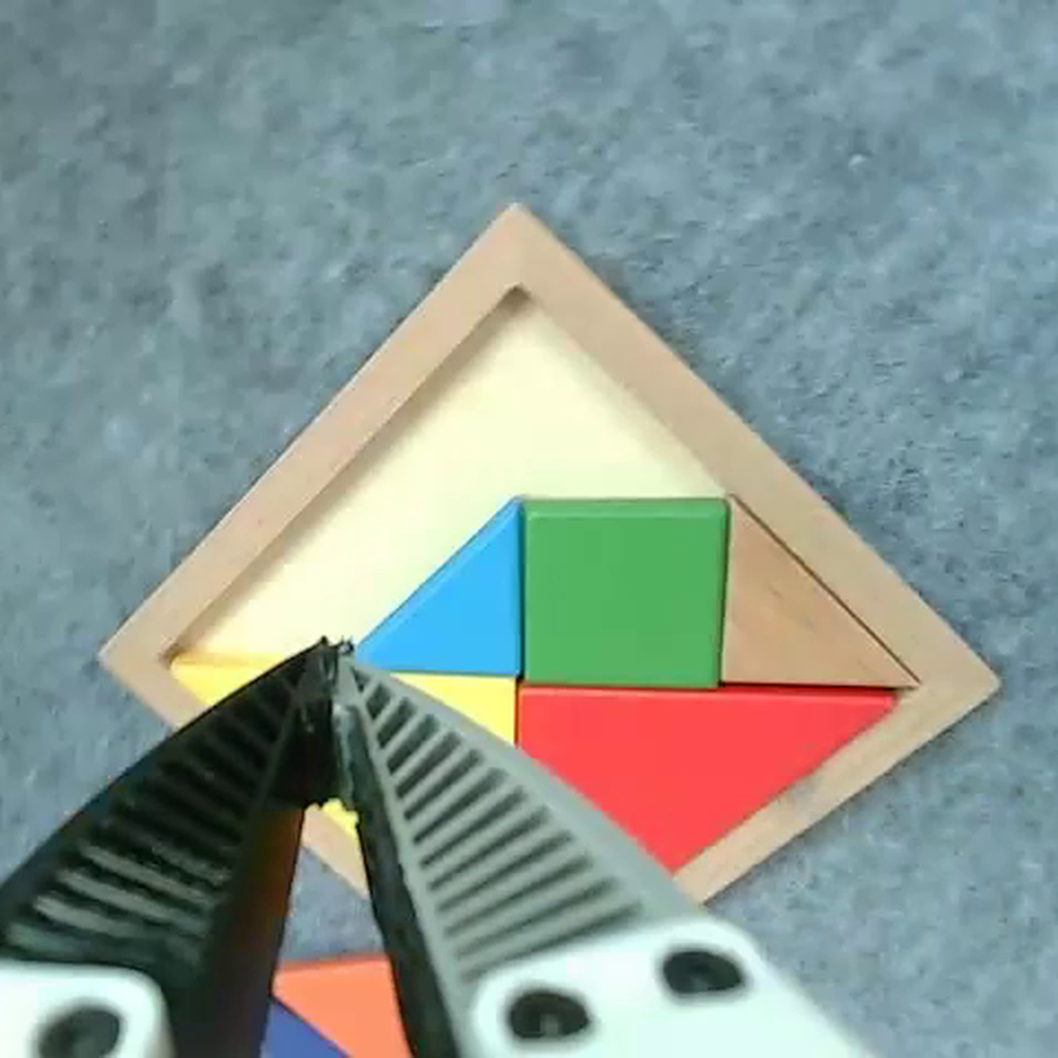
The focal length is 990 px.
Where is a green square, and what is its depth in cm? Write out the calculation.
Position in the image: (622, 574)
Edges: (525, 592), (724, 592)
Size in the image = 724 - 525 = 199 px
Physical size ≈ 3.5 cm
Distance = focal length × physical size / size in the image = 990 × 3.5 / 199 = 17.4 cm
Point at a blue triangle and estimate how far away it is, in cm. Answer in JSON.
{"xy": [461, 622], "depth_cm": 18.7}
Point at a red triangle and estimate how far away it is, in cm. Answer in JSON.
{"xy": [677, 765], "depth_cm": 18.9}
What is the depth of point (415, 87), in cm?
17.0
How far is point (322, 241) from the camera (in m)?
0.180
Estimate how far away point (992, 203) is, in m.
0.163
